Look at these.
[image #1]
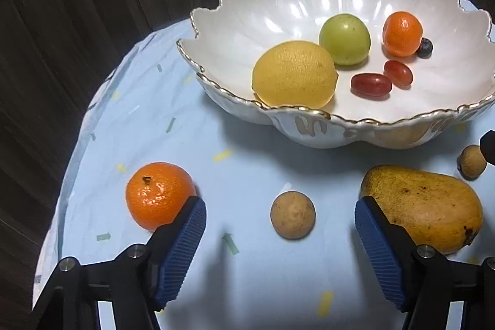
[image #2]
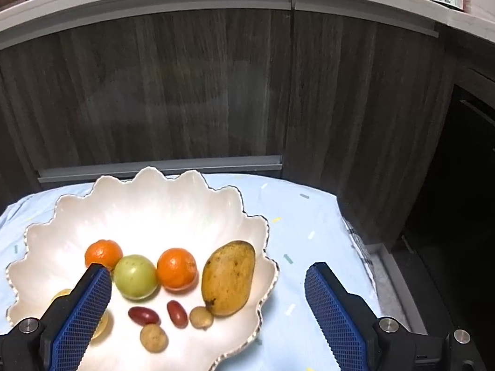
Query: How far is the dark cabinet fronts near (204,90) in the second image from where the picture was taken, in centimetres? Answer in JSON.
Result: {"answer_cm": 51.4}
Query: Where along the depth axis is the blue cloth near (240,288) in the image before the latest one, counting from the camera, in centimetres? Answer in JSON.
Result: {"answer_cm": 12.6}
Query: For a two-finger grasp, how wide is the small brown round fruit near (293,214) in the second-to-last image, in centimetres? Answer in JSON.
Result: {"answer_cm": 2.5}
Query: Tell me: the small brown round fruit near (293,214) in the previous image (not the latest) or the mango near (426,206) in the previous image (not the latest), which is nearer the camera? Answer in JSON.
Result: {"answer": "mango"}
